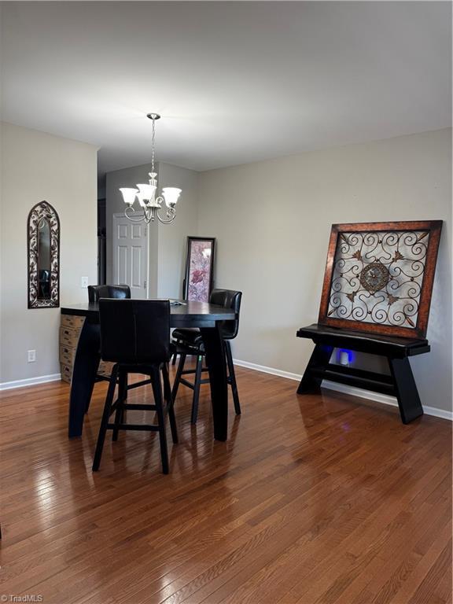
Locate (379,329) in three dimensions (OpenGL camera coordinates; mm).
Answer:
(1487, -271, -3982)

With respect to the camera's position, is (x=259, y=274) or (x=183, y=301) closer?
(x=183, y=301)

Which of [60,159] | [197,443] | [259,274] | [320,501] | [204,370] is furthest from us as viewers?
[259,274]

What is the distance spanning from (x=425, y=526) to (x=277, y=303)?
3.18 m

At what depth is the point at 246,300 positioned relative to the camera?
5.40 meters

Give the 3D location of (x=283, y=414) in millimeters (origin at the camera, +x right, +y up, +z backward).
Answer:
(514, -1010, -3691)

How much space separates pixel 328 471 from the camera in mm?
2658

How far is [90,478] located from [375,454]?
195 centimetres

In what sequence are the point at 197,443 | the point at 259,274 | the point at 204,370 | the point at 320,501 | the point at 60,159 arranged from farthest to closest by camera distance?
the point at 259,274 > the point at 60,159 > the point at 204,370 > the point at 197,443 > the point at 320,501

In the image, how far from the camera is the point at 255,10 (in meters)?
2.06

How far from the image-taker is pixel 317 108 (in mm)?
3354

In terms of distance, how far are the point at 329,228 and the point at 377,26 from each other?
8.14 ft

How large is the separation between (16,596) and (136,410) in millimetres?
2104

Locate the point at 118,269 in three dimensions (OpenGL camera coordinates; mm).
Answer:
(-1630, 492, -6176)

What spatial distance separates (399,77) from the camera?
2752 mm

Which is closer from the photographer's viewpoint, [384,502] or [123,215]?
[384,502]

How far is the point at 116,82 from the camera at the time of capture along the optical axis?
9.66ft

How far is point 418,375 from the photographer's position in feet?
12.9

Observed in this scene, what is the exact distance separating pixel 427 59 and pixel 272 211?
268 cm

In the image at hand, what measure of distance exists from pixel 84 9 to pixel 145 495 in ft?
8.55

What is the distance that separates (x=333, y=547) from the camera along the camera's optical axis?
1933 millimetres

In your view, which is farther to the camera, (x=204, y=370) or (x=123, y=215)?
(x=123, y=215)

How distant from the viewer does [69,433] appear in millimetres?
3027
